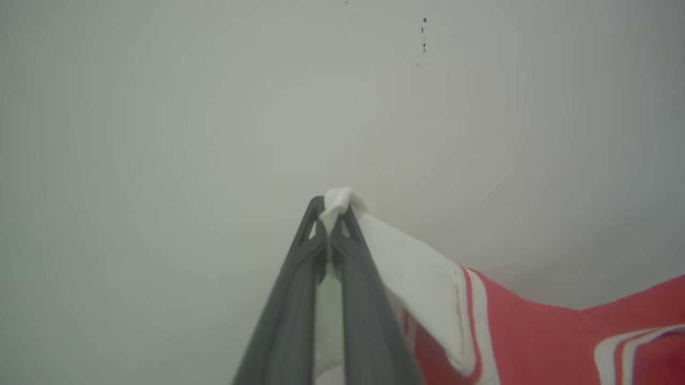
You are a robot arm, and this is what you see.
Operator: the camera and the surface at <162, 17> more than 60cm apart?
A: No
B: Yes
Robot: A: No
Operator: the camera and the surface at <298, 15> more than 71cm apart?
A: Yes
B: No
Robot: B: No
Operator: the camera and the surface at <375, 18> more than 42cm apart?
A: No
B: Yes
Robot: A: No
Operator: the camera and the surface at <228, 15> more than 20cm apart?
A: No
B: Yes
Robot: B: Yes
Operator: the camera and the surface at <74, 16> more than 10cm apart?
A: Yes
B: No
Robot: A: Yes
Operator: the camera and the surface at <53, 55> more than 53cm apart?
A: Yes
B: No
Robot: B: No
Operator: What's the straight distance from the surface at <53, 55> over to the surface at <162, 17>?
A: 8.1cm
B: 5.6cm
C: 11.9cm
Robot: C: 11.9cm
